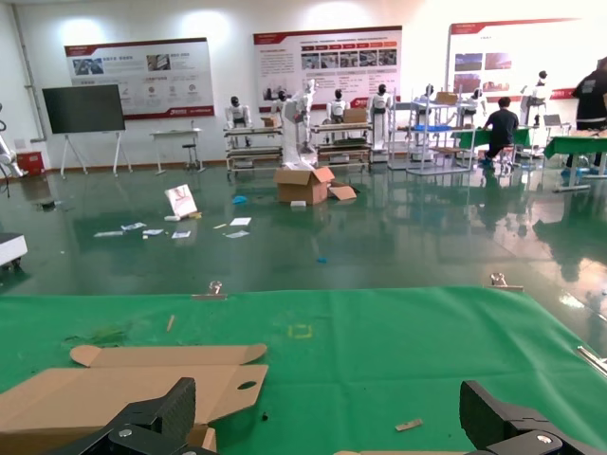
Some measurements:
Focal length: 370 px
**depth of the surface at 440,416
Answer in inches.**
17 inches.

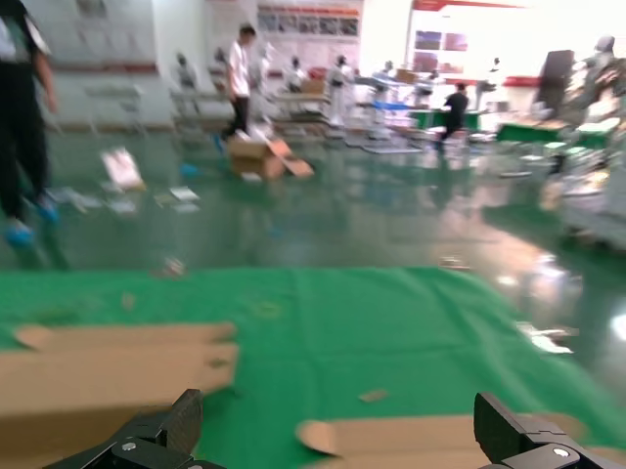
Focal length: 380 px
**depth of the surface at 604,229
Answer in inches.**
119 inches.

